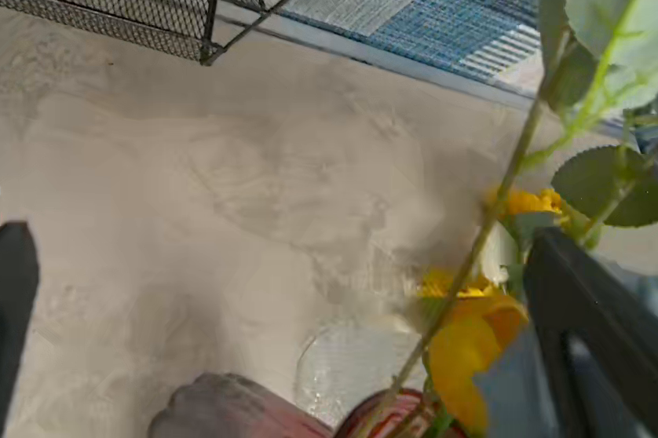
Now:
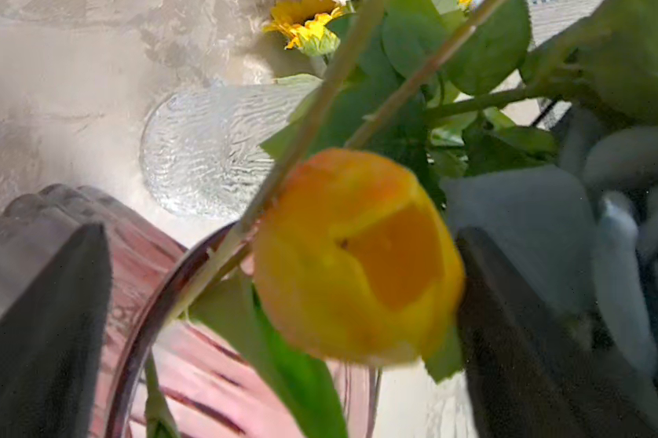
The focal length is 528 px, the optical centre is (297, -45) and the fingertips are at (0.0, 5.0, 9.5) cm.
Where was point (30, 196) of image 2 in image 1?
[213, 376]
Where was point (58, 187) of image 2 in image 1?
[235, 376]
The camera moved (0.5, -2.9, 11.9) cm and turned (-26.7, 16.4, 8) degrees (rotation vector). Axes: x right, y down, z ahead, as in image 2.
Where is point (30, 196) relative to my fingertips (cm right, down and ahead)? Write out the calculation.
Match in image 1: (213, 376)
Lens distortion: small, but non-square pixels can throw off triangulation
Depth ≈ 29.2 cm
Right of the camera ≈ -14.8 cm
Down from the camera ≈ 12.5 cm
Offset = (right, down, depth) - fingertips = (-14.8, 12.5, 29.2) - (0.0, 5.0, 9.5) = (-14.8, 7.5, 19.7) cm
Between the fingers? no
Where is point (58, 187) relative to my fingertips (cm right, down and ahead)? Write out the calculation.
Match in image 1: (235, 376)
Lens distortion: small, but non-square pixels can throw off triangulation
Depth ≈ 29.6 cm
Right of the camera ≈ -13.4 cm
Down from the camera ≈ 12.3 cm
Offset = (right, down, depth) - fingertips = (-13.4, 12.3, 29.6) - (0.0, 5.0, 9.5) = (-13.4, 7.3, 20.1) cm
Between the fingers? no
